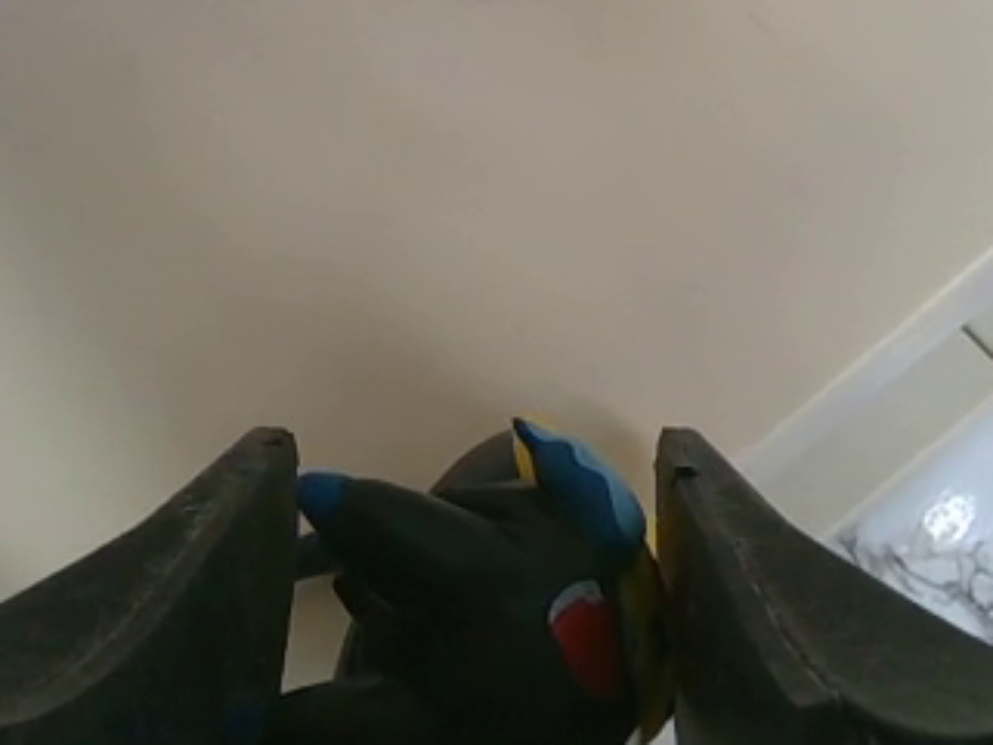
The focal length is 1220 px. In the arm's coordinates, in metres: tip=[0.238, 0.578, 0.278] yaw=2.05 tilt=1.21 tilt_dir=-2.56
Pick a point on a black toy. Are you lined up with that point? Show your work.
Black toy: at (456, 650)
Where the gripper would land, going straight down: (499, 475)
Gap right in the image ≈ 0.006 m, after correcting for the viewing angle (in raw pixels, the point is left of the landing spot)
Gap up in the image ≈ -0.023 m
Image right, in the arm's axes = (cos(yaw), sin(yaw)) = (cos(2.05), sin(2.05)) = (-0.461, 0.887)
Image up, in the arm's axes = (-sin(yaw), cos(yaw)) = (-0.887, -0.461)
Move = gap right * image right + gap up * image up = 0.006 * (-0.461, 0.887) + (-0.023) * (-0.887, -0.461) = (0.018, 0.016) m
Goal = tip + move = (0.238, 0.578) + (0.018, 0.016) = (0.256, 0.594) m
Distance to move = sqrt(0.018^2 + 0.016^2) = 0.024 m
Lined up (within 0.02 m)? 0.024 >= 0.02, so no
